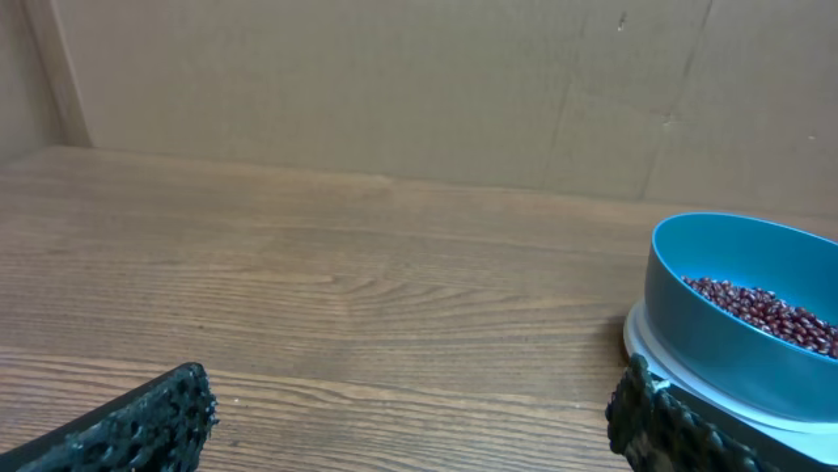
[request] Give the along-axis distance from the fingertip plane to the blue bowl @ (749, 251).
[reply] 23.5 centimetres
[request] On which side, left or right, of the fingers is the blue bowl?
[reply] Right
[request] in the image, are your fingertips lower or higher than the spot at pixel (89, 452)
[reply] Higher
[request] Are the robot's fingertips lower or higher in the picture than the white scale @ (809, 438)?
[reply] Higher
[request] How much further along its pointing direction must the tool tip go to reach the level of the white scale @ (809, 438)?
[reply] 10.2 centimetres
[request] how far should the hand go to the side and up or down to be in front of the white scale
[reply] 23.0 centimetres right and 14.4 centimetres down
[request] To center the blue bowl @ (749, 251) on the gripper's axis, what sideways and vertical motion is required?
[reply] 27.0 centimetres right and 9.0 centimetres down
